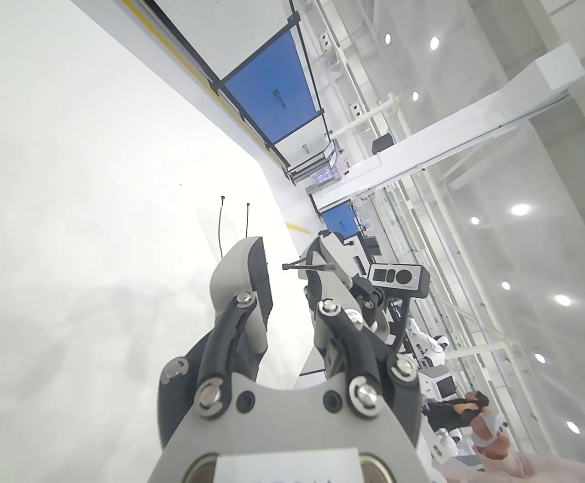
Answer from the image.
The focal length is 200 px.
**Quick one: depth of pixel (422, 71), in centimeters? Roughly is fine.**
330 centimeters

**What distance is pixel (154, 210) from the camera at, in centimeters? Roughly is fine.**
23 centimeters

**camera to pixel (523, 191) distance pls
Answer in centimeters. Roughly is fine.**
273 centimeters

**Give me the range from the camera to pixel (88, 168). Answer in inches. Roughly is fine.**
7 inches

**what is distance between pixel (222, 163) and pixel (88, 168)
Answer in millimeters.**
273 millimeters

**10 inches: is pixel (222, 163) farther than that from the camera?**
yes

